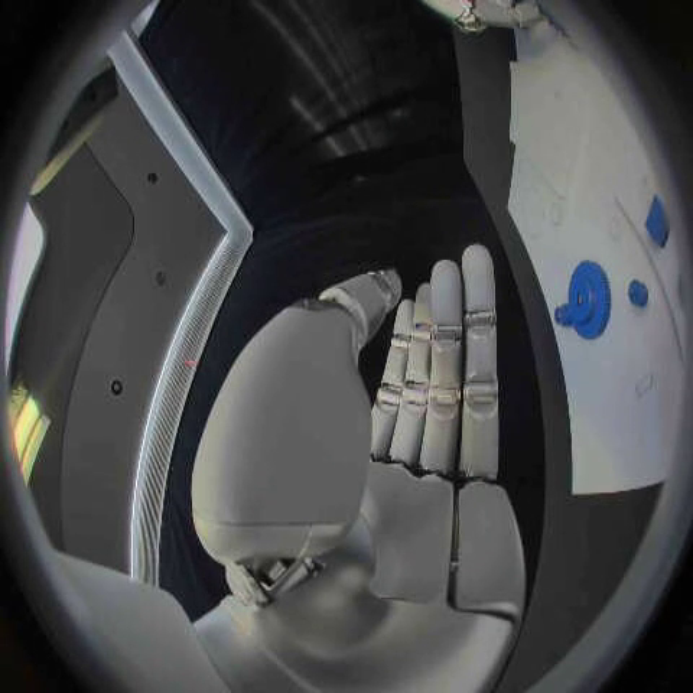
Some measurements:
- the point at [202, 186] observed depth: 4.2 ft
- measured depth of the point at [197, 363]: 4.0 ft
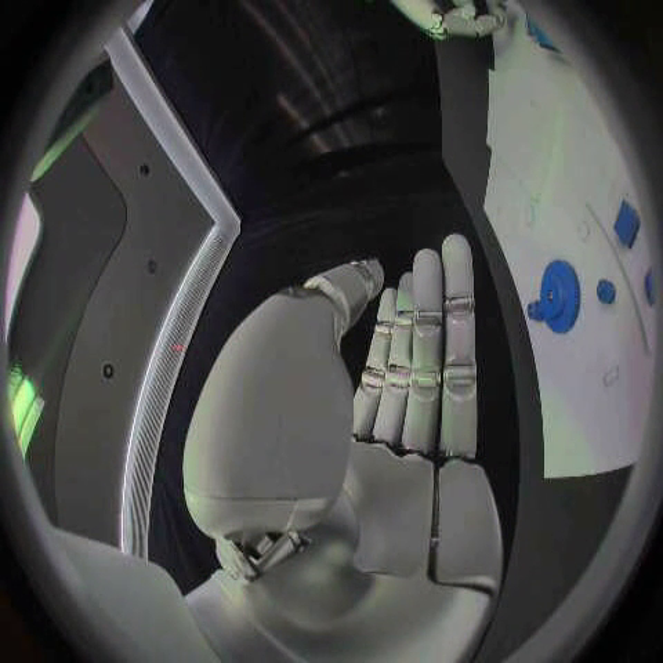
- the point at [184, 275] observed depth: 4.0 ft
- measured depth of the point at [213, 173]: 4.7 ft
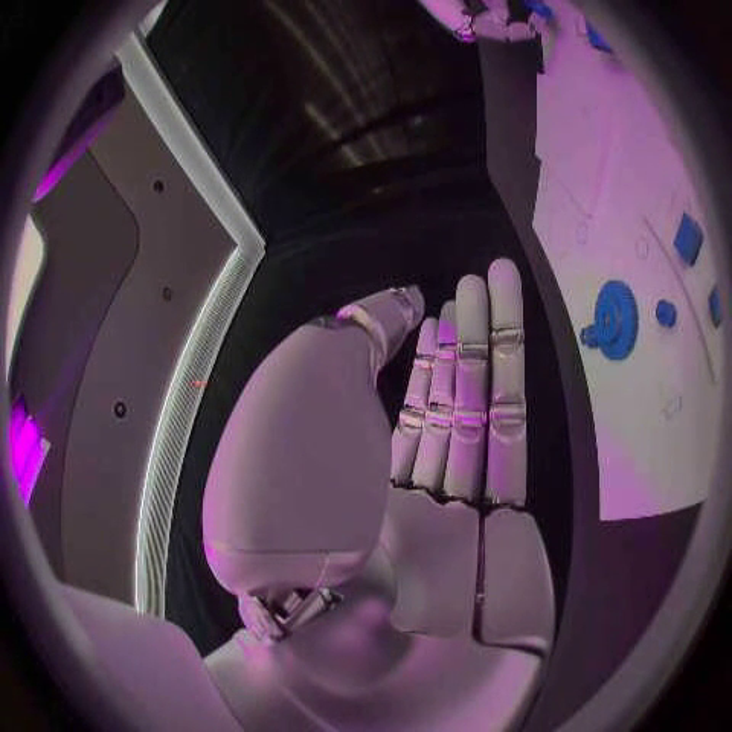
- the point at [202, 244] observed depth: 4.0 ft
- measured depth of the point at [214, 368]: 4.1 ft
